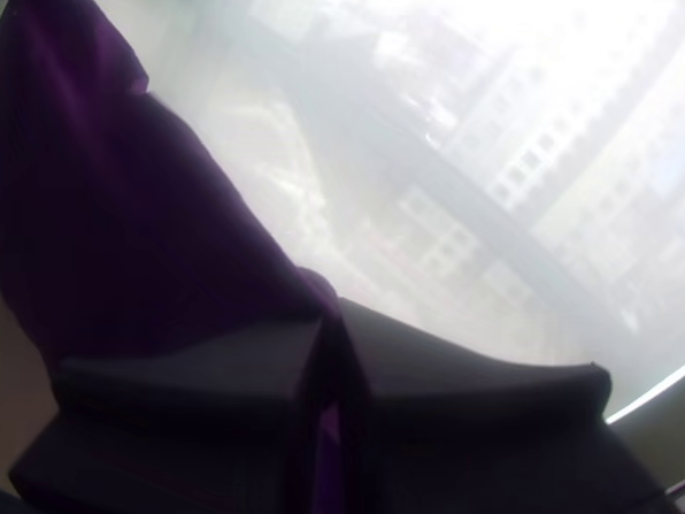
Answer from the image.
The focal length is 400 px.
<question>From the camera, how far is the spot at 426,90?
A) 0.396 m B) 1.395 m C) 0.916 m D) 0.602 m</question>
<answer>D</answer>
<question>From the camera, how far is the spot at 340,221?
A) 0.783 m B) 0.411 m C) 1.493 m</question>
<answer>A</answer>
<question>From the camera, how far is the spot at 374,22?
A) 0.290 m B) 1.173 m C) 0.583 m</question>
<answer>C</answer>
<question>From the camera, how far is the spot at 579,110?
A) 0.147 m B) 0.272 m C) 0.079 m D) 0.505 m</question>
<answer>D</answer>
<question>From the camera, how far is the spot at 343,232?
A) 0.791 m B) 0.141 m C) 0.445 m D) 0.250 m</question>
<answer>A</answer>
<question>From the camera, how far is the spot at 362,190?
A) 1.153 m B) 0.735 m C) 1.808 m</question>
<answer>B</answer>
